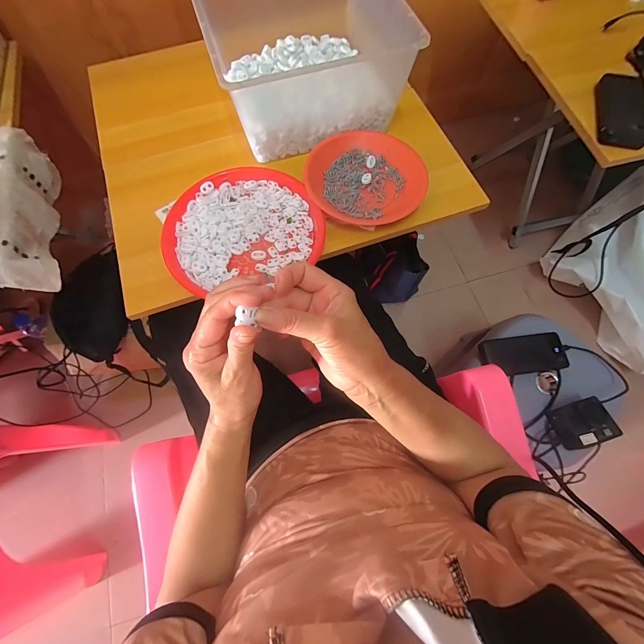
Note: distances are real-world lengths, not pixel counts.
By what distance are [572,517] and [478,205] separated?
17.11 inches

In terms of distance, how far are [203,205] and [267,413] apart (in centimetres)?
39.9

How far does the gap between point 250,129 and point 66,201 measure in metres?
0.69

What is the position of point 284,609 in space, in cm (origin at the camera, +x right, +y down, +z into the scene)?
(-2.8, 20.9, 21.6)

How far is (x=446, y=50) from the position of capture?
1039mm

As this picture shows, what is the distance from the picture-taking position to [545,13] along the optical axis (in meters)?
0.66

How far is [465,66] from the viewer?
1072 mm

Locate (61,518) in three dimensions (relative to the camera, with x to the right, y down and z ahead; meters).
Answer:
(-0.681, 0.513, 0.779)

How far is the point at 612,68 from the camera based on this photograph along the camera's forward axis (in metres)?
0.59

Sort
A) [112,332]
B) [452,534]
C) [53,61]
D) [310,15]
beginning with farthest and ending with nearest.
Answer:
[53,61] → [112,332] → [310,15] → [452,534]

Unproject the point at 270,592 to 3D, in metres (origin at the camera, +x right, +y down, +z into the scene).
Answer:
(-0.039, 0.204, 0.225)

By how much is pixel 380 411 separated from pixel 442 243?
2.906 feet

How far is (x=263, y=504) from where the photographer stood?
35.1 centimetres

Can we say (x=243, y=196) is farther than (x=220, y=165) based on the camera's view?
No

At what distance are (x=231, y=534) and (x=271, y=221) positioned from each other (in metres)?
0.42

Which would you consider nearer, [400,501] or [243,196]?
[400,501]

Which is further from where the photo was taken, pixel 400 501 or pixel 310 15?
pixel 310 15

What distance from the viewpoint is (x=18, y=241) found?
19.78 inches

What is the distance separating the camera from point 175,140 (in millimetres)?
610

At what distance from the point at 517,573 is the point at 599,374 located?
21.71 inches

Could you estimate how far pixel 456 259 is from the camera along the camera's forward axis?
1010mm

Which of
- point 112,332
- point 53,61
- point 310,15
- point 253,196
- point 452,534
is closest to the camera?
point 452,534

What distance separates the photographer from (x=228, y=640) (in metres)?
0.21
